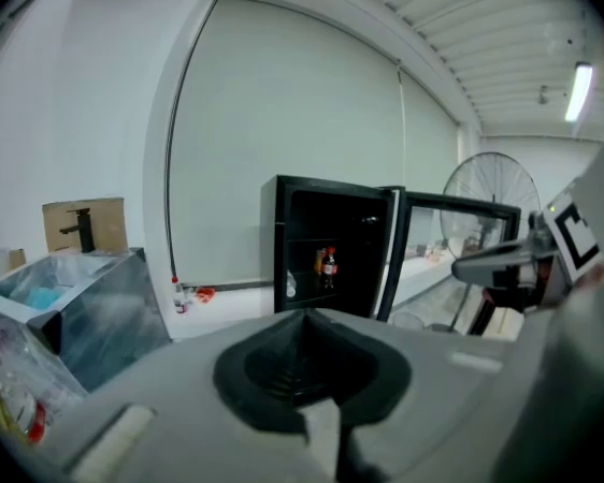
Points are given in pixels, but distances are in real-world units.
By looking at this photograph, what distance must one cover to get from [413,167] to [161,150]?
78.14 inches

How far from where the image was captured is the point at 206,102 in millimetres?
609

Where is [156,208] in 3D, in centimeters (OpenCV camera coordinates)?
(-69.5, -14.7, 60.4)

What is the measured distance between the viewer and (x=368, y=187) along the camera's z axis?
1.506 ft

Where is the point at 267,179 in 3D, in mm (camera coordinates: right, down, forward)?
(-200, -354, 871)

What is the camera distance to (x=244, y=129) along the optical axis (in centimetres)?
73.6

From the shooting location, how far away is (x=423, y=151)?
1350mm

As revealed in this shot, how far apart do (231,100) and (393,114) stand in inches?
52.18

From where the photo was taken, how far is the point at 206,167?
72.6 cm

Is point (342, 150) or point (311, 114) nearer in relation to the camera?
point (311, 114)

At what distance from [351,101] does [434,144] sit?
1332 mm

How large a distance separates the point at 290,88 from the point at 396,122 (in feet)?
3.25

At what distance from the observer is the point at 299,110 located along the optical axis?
2.645 feet

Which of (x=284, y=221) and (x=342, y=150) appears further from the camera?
(x=342, y=150)

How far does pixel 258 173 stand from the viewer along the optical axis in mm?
842

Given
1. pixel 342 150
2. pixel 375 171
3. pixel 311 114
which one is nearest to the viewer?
pixel 311 114

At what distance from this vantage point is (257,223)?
0.93 metres

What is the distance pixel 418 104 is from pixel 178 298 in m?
2.65

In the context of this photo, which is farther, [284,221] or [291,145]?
[291,145]

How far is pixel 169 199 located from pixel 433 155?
2.51 m

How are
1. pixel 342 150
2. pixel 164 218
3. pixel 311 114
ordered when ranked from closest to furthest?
pixel 164 218 < pixel 311 114 < pixel 342 150

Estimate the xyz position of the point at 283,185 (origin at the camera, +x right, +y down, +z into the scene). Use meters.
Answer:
(-0.043, -0.131, 0.357)

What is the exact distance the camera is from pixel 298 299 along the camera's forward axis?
576 millimetres
